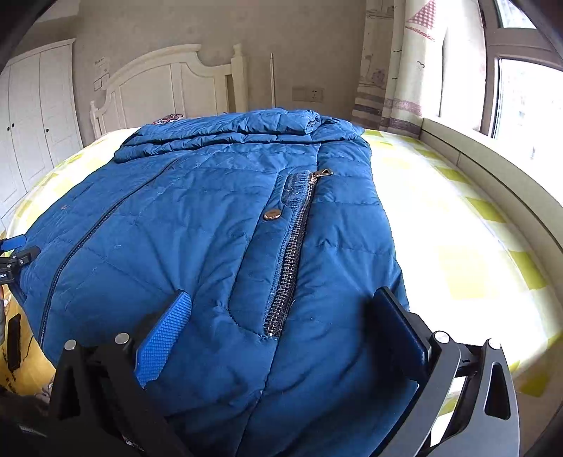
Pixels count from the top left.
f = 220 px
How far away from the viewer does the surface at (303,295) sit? About 103 mm
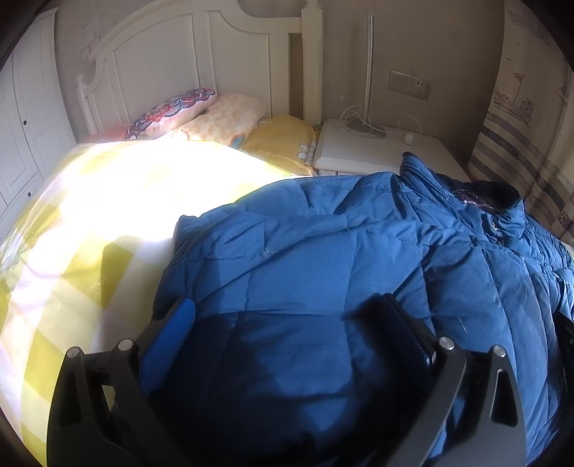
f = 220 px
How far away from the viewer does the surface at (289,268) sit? About 109 mm
